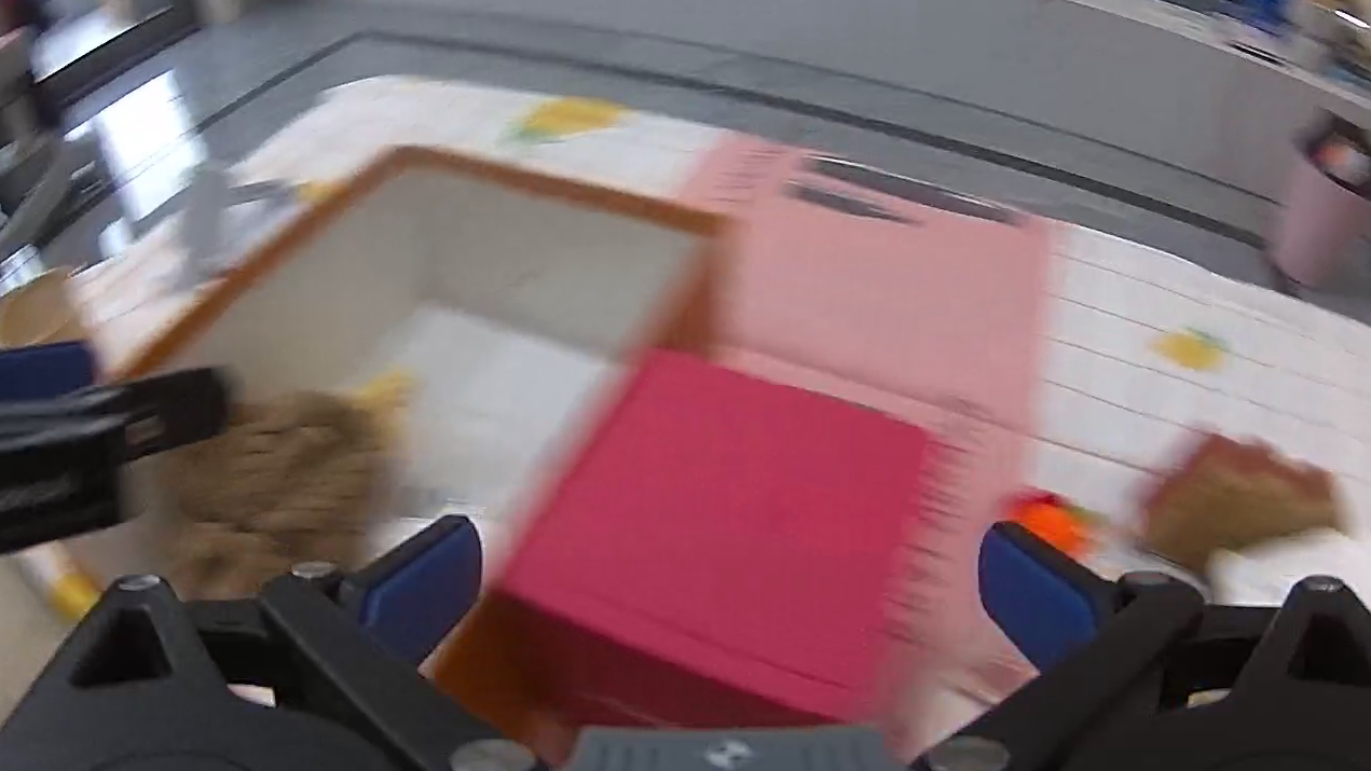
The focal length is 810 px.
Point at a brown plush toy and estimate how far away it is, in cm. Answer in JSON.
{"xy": [283, 472], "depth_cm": 32.7}
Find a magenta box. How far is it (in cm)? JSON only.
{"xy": [736, 526], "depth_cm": 26.8}
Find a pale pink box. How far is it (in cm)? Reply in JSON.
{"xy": [887, 278], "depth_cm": 55.5}
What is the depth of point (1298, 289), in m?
1.24
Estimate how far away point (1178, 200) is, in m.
1.46
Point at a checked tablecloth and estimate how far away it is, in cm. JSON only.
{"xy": [1286, 365], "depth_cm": 50.4}
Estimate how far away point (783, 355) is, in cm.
49.6
